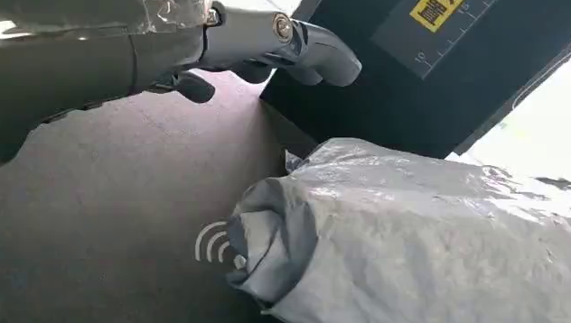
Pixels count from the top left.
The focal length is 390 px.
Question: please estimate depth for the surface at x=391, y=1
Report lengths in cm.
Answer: Looks like 27.1 cm.

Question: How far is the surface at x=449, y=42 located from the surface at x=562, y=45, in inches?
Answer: ~2.5 in

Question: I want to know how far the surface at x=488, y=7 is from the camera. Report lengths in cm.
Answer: Its depth is about 25.3 cm.

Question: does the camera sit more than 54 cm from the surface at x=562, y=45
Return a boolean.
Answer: False

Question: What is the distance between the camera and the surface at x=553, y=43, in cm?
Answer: About 24.8 cm from the camera.

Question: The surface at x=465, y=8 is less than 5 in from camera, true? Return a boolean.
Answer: False

